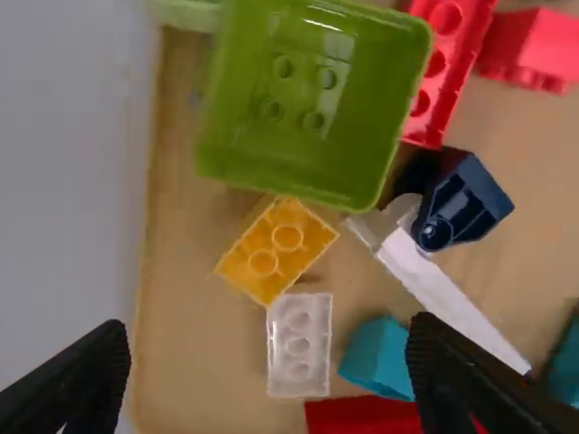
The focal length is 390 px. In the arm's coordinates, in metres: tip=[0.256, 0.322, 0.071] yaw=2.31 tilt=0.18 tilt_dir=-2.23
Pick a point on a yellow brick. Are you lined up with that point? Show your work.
Yellow brick: at (279, 249)
Spot straight below the gripper: (273, 229)
Offset right in the picture ≈ 0.003 m
Offset up in the picture ≈ -0.009 m
Picture right, in the arm's axes = (cos(yaw), sin(yaw)) = (cos(2.31), sin(2.31)) = (-0.674, 0.739)
Picture up, in the arm's axes = (-sin(yaw), cos(yaw)) = (-0.739, -0.674)
Move = offset right × picture right + offset up × picture up = 0.003 × (-0.674, 0.739) + (-0.009) × (-0.739, -0.674) = (0.005, 0.008) m
Goal = tip + move = (0.256, 0.322) + (0.005, 0.008) = (0.261, 0.330) m
Length of the move = √(0.005² + 0.008²) = 0.009 m
Lined up (within 0.02 m)? 0.009 < 0.02, so yes
